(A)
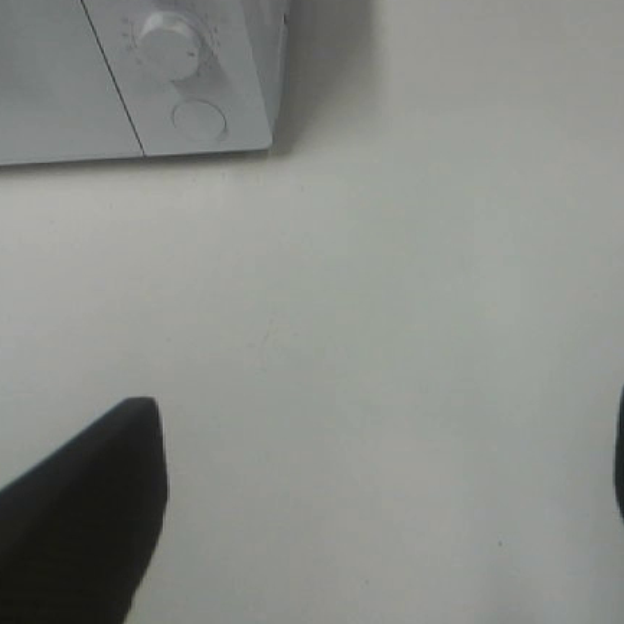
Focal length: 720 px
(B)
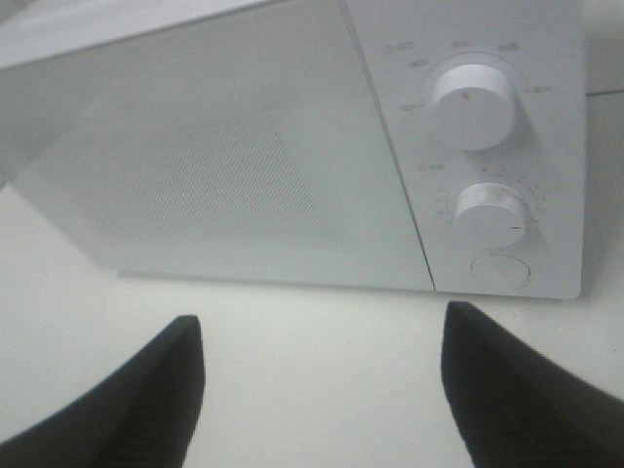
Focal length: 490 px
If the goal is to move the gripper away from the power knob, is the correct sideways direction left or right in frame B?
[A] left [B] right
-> A
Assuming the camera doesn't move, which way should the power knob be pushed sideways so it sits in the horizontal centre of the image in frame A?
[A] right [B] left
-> A
